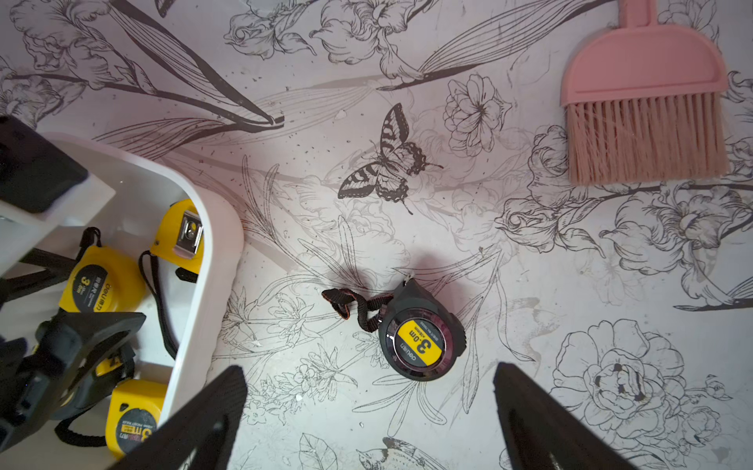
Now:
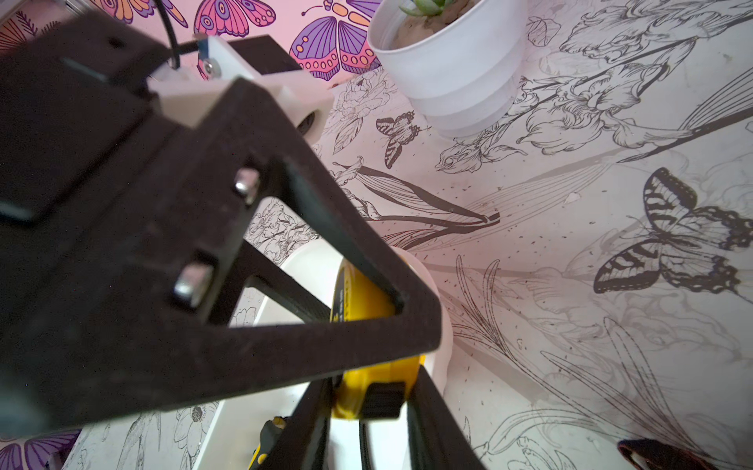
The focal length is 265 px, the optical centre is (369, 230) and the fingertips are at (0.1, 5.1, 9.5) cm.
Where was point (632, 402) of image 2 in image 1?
[340, 266]
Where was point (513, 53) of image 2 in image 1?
out of view
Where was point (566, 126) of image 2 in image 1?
[352, 33]
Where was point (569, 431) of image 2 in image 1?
[306, 285]
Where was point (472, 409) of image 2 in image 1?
[248, 280]
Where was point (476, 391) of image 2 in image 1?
[252, 268]
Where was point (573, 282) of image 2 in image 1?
[327, 189]
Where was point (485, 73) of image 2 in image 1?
out of view
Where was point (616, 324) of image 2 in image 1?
[344, 220]
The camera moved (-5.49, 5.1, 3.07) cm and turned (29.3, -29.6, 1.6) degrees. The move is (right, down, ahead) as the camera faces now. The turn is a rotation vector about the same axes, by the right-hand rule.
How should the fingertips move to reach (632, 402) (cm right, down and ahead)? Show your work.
Same point in image 1: (340, 266)
Lens distortion: small
With the camera's turn undone = (340, 266) rotated by (-29.3, 29.6, -1.6) degrees = (503, 445)
Shift in x = 503 − 632 = -129 px
Pixels from centre = 503 − 369 = 134 px
Depth = (focal length × move right − pixels from centre × move ahead) / shift = (265 × (-5.49) − 134 × 3.07) / (-129) = (-1454.85 − 411.38) / (-129) = -1866.23 / (-129) = 14.5 cm
Right of the camera ≈ 14.4 cm
Down from the camera ≈ 8.9 cm
Offset = (right, down, depth) − fingertips = (14.4, 8.9, 14.5) − (0.1, 5.1, 9.5) = (14.3, 3.8, 5.0) cm
Between the fingers? no
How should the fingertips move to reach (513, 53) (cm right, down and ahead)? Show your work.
Same point in image 1: out of view, so can't triangulate
Depth by eye ≈ 21.2 cm
Right of the camera ≈ 11.6 cm
Down from the camera ≈ -13.3 cm
Offset = (right, down, depth) − fingertips = (11.6, -13.3, 21.2) − (0.1, 5.1, 9.5) = (11.5, -18.4, 11.7) cm
Between the fingers? no
